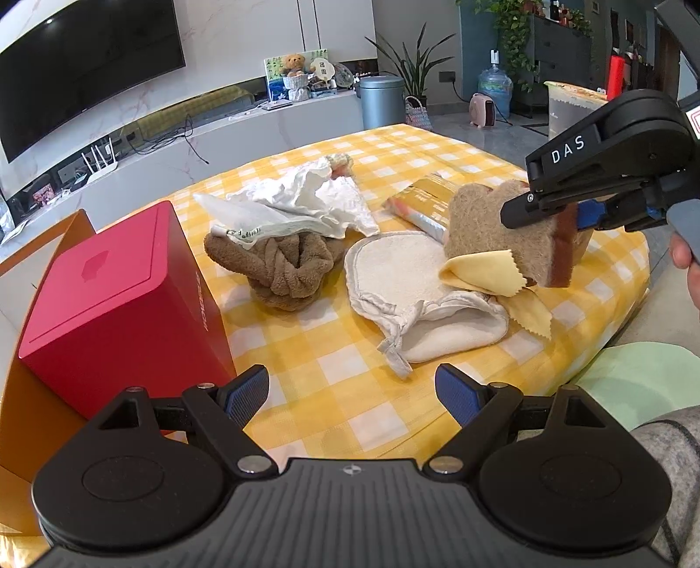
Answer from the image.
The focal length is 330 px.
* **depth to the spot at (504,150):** 1.6 meters
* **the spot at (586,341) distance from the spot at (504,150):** 1.7 meters
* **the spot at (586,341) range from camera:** 0.2 meters
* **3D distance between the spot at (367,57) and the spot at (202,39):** 1.0 meters
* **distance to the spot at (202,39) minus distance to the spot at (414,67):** -0.6 meters
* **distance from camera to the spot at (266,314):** 0.3 meters
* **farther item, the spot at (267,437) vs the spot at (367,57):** the spot at (367,57)
